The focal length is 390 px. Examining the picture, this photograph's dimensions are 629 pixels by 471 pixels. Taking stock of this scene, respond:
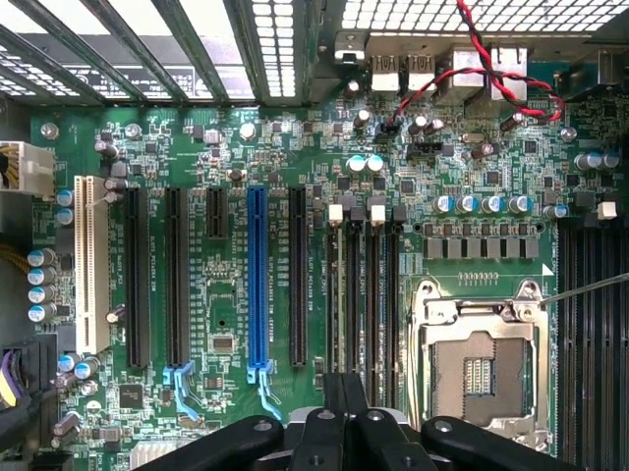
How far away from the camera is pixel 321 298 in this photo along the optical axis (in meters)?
0.20

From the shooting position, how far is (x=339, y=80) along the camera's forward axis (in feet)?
0.66

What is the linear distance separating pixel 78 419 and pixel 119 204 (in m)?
0.11

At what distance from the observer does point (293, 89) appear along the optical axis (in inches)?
7.08

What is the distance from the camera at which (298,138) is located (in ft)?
0.66

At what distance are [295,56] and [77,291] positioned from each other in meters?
0.15

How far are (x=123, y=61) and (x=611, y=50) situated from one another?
0.784ft

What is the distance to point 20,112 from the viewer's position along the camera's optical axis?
0.19 m

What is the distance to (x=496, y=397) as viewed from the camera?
20.5cm

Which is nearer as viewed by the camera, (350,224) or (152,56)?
(152,56)

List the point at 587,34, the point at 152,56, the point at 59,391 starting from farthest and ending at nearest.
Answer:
the point at 59,391
the point at 587,34
the point at 152,56

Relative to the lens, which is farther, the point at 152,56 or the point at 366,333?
the point at 366,333

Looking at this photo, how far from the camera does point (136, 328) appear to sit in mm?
194

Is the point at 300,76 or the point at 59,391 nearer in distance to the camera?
the point at 300,76

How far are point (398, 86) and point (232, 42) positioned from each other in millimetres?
89

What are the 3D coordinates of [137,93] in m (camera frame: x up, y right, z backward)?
(0.071, -0.086, -0.186)

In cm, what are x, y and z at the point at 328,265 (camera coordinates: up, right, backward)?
(-1.3, 0.8, -20.2)

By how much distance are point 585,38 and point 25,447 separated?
316 millimetres

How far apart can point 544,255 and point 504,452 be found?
6.01 inches

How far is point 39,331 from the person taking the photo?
0.20 m

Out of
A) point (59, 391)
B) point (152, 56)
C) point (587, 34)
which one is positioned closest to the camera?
point (152, 56)

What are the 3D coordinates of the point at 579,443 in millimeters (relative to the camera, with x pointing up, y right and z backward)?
(-110, 143, -207)

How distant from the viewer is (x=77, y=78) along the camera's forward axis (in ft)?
0.55
